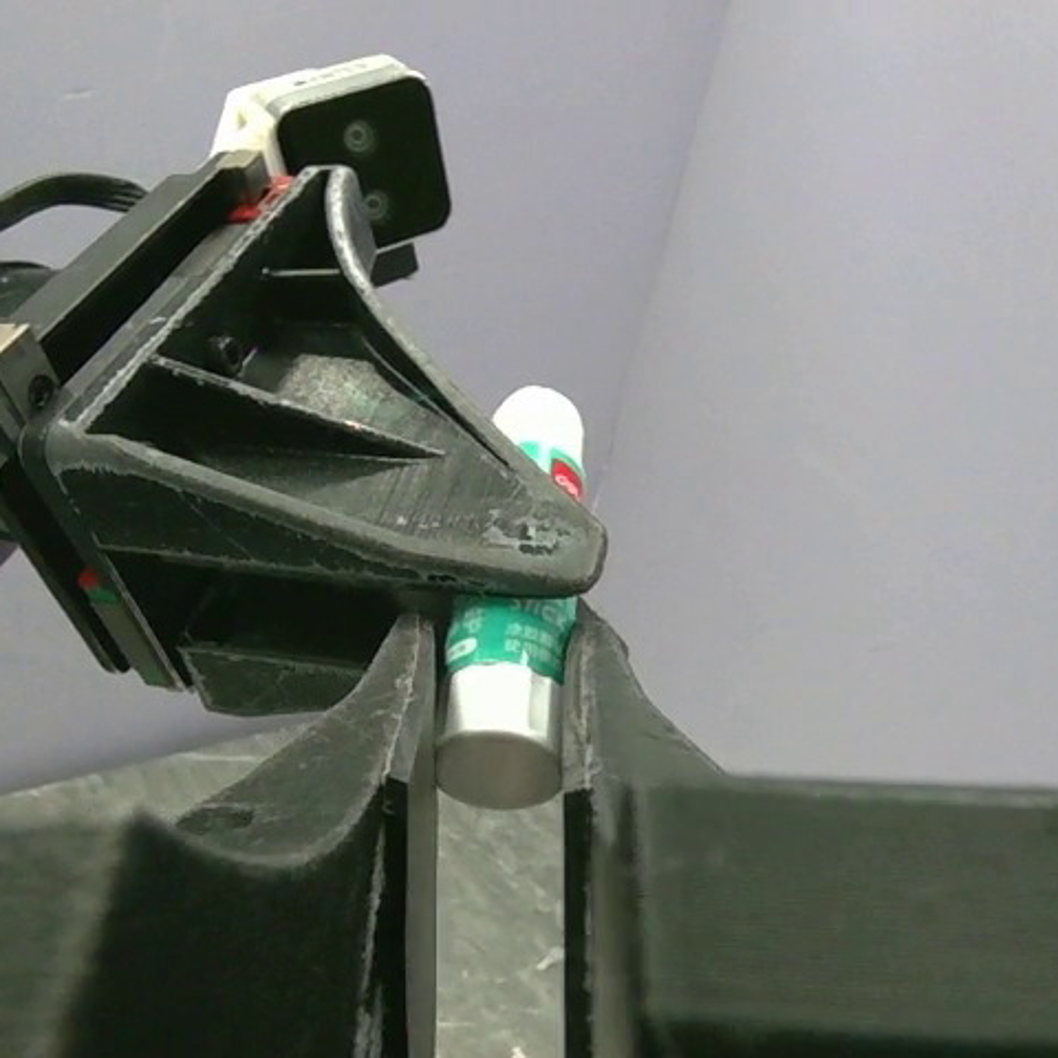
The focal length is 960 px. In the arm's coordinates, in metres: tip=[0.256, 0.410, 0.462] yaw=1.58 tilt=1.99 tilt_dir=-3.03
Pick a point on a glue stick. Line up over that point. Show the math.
Glue stick: at (508, 633)
Spot straight below the gripper: (518, 644)
Gap right in the image ≈ -0.003 m
Gap up in the image ≈ -0.010 m
Image right, in the arm's axes = (cos(yaw), sin(yaw)) = (cos(1.58), sin(1.58)) = (-0.009, 1.000)
Image up, in the arm's axes = (-sin(yaw), cos(yaw)) = (-1.000, -0.009)
Move = gap right × image right + gap up × image up = -0.003 × (-0.009, 1.000) + (-0.010) × (-1.000, -0.009) = (0.010, -0.003) m
Goal = tip + move = (0.256, 0.410) + (0.010, -0.003) = (0.266, 0.407) m
Length of the move = √(0.010² + (-0.003)²) = 0.010 m
Lined up before moving (within 0.02 m)? 0.010 < 0.02, so yes
